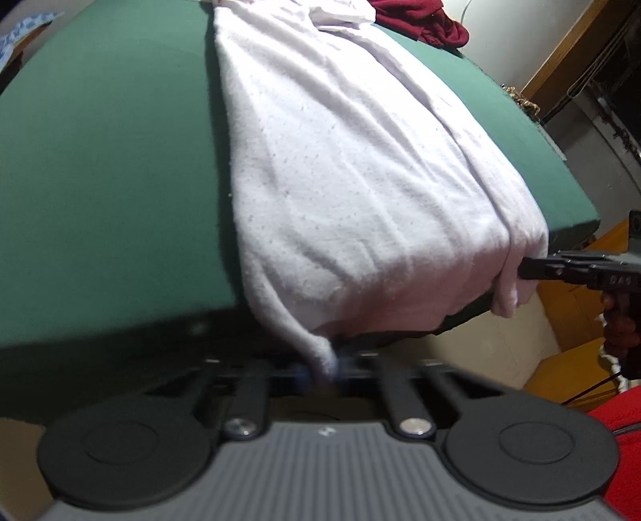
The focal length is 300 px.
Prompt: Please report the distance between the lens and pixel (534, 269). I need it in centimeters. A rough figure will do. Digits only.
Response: 20

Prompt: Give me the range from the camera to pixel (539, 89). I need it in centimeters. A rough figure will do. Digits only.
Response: 106

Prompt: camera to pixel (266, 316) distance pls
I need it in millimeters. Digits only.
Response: 109

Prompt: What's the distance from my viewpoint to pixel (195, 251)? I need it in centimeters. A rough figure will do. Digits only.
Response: 11

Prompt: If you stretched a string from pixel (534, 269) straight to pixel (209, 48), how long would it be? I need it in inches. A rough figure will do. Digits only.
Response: 13

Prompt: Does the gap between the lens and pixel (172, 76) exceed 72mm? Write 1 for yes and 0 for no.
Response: 1

